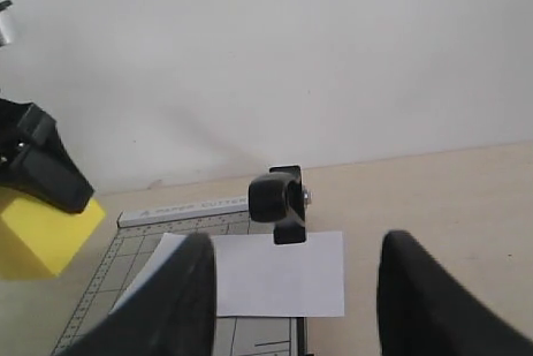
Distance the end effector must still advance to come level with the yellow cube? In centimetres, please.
About 17.3 cm.
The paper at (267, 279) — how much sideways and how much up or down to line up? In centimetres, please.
Left by 2.2 cm; down by 20.7 cm.
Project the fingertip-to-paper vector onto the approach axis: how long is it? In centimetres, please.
About 28.0 cm.
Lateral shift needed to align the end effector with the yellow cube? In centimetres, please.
Left by 14.8 cm.
